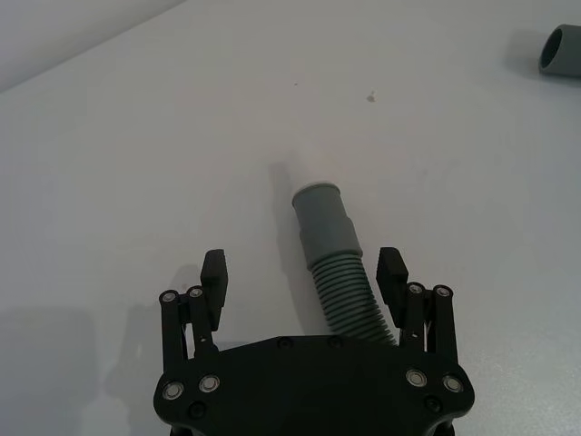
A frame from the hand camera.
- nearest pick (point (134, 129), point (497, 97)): point (134, 129)
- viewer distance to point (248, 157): 20cm
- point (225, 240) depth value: 18cm
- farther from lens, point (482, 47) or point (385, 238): point (482, 47)
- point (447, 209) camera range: 20cm
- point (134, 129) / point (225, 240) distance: 9cm
